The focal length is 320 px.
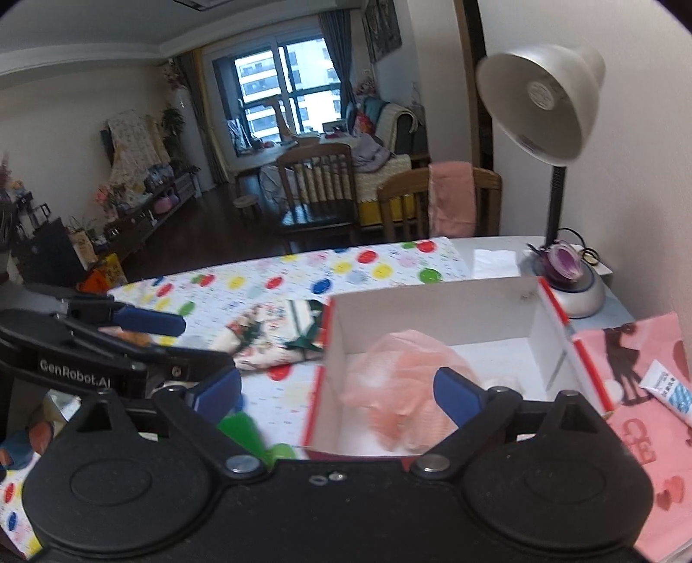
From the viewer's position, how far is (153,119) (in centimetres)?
333.4

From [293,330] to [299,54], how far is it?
480.1 cm

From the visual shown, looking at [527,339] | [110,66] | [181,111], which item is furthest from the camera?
[181,111]

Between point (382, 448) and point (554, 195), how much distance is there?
0.46 m

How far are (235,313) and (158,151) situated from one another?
13.438 ft

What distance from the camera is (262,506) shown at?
4.8 centimetres

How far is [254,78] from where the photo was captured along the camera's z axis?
391.9 cm

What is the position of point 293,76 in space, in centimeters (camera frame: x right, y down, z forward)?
(-66.8, -319.3, 391.3)

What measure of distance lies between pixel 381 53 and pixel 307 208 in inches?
84.21

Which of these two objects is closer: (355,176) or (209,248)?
(355,176)

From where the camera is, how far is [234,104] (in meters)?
4.14

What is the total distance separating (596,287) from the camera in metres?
0.41

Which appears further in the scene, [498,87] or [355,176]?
[355,176]

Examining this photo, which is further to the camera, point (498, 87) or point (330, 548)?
point (498, 87)

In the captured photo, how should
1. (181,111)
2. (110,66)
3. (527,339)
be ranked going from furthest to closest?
(181,111), (110,66), (527,339)

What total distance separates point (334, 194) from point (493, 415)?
6.173ft

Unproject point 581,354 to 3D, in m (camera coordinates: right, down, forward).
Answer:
(0.236, 0.058, 0.247)

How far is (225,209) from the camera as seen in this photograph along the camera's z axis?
11.442ft

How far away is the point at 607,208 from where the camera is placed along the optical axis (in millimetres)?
450

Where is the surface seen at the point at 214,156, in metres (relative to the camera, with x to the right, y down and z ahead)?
(-1.893, -2.094, 4.321)

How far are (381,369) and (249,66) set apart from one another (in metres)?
5.11

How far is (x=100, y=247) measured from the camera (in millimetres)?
2361

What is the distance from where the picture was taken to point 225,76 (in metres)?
3.86
